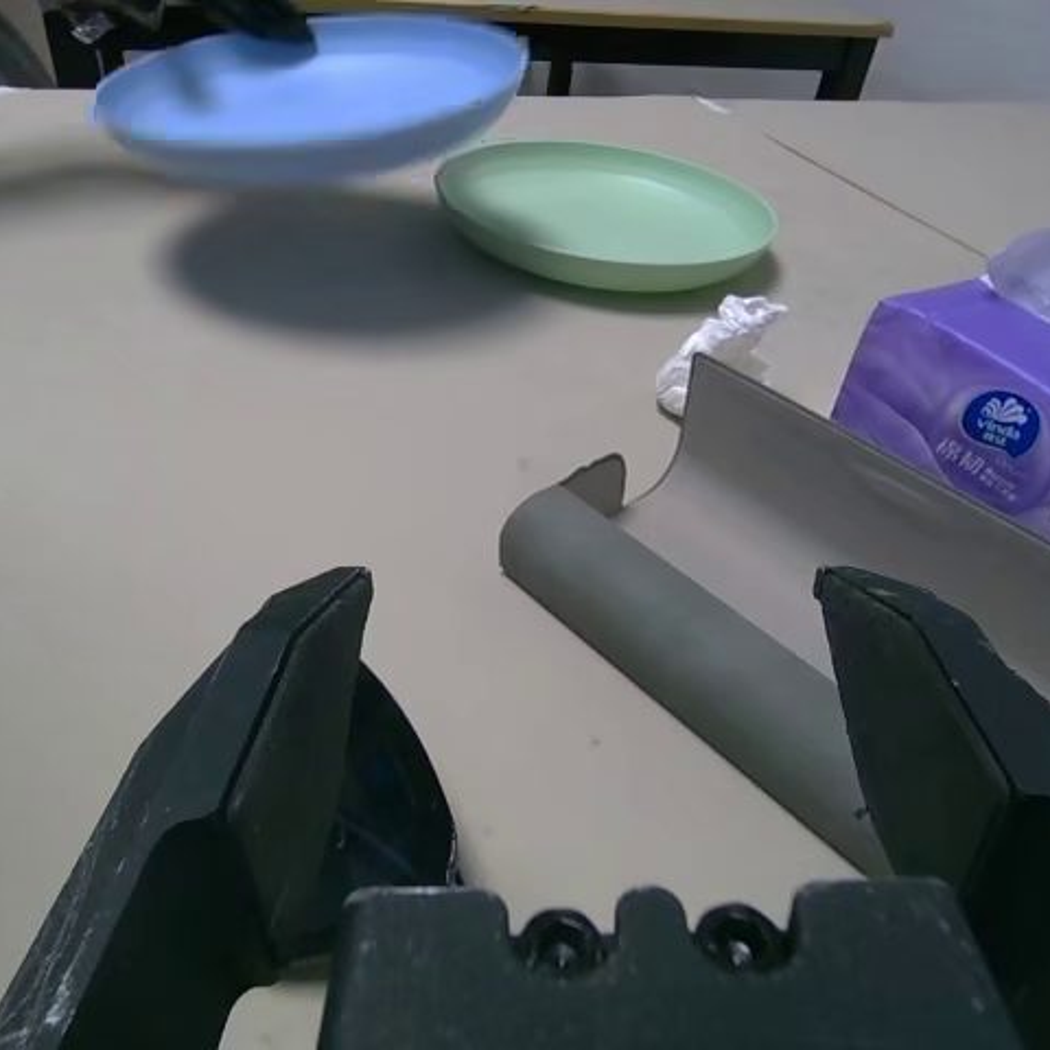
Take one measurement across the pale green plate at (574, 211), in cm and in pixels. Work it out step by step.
Physical size ≈ 18.6 cm
Edge pixels: (439, 189), (769, 244)
Apparent size = √((769 - 439)² + (244 - 189)²) = 335 px
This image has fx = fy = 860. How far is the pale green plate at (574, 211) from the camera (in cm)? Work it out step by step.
Distance = focal length × physical size / apparent size = 860 × 18.6 / 335 = 47.7 cm
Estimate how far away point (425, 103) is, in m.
0.409
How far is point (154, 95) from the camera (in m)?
0.402
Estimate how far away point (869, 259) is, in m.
0.524
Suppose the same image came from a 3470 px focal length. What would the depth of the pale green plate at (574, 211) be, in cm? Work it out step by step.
Distance = focal length × physical size / apparent size = 3470 × 18.6 / 335 = 192.7 cm
